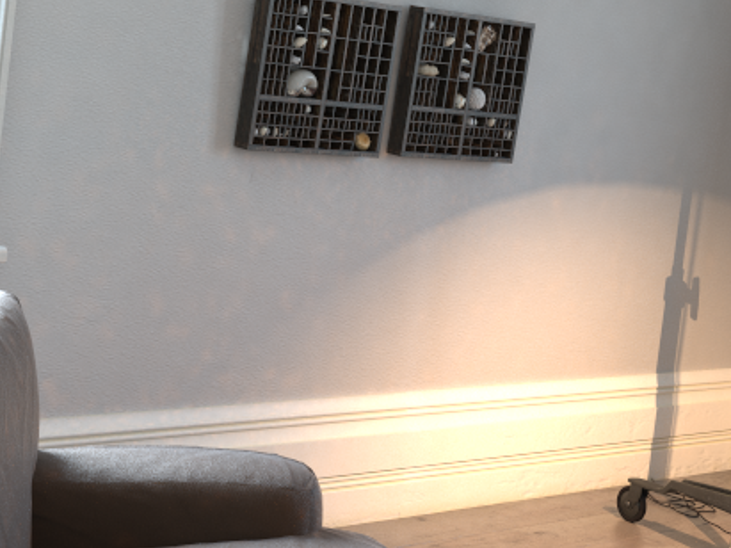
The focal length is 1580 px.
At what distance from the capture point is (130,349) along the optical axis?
3.89 metres

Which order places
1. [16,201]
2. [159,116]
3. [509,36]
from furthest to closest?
[509,36]
[159,116]
[16,201]

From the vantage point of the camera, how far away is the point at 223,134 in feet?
13.0

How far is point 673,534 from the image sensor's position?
15.9 ft

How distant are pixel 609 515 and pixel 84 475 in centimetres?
250

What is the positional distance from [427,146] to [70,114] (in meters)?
1.16

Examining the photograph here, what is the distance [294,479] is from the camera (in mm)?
2855

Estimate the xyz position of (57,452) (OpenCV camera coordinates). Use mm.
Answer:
(-565, 327, 2905)

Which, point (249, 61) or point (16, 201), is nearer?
point (16, 201)

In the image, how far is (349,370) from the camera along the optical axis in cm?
443

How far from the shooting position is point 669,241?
17.6 feet

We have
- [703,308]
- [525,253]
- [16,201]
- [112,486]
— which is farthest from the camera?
[703,308]

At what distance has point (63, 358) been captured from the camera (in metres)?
3.75

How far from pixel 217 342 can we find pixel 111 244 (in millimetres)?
448

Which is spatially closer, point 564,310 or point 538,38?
point 538,38

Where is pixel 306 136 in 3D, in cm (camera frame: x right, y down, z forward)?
(-15, -36, 409)

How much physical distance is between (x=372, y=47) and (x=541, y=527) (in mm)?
1511

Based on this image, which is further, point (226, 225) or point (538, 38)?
point (538, 38)

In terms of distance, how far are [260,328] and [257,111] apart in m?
0.60

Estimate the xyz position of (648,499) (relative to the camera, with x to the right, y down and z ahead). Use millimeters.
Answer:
(892, 707, 5221)

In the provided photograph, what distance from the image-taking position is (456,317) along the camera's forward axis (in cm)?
470

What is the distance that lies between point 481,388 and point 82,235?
1.55 m

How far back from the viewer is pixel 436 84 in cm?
437
